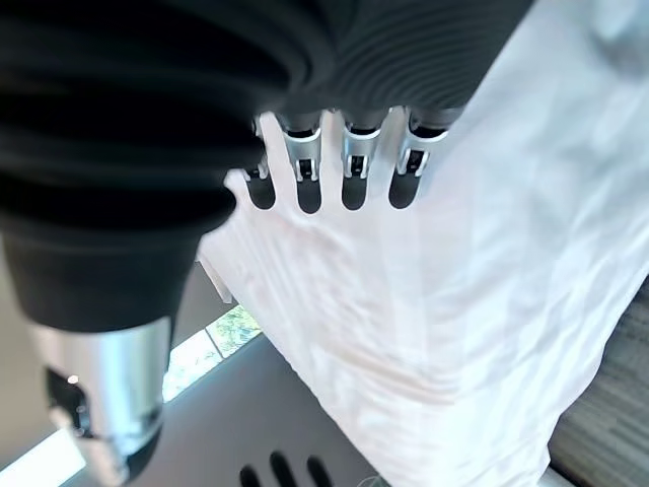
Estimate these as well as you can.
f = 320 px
* **further back: the point at [604, 72] or the point at [143, 171]:** The point at [604, 72].
* **the point at [238, 148] to the point at [604, 72] straight line:** 0.19m.
* **depth to the point at [127, 405]:** 0.07m.
* **the point at [39, 264] depth (from camera):** 0.05m.
* **viewer distance to the point at [171, 288]:** 0.07m.
* **the point at [423, 261] depth:** 0.25m.
